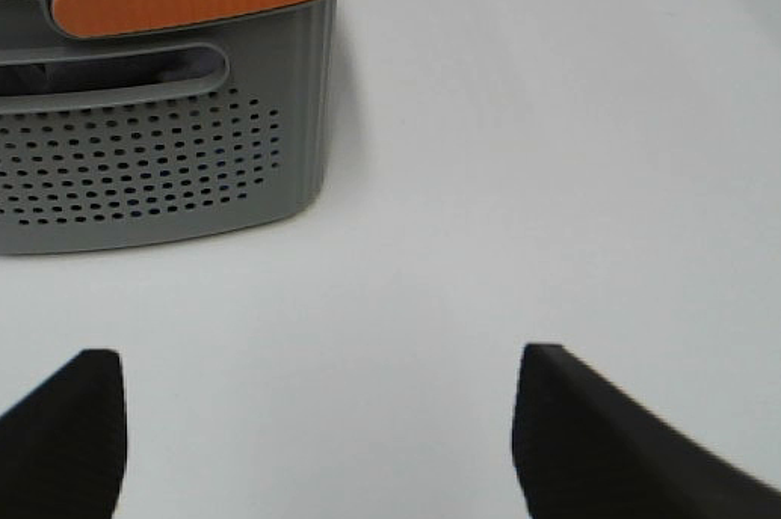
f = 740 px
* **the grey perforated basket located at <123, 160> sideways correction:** 0.10 m left
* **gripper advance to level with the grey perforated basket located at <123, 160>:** 0.27 m
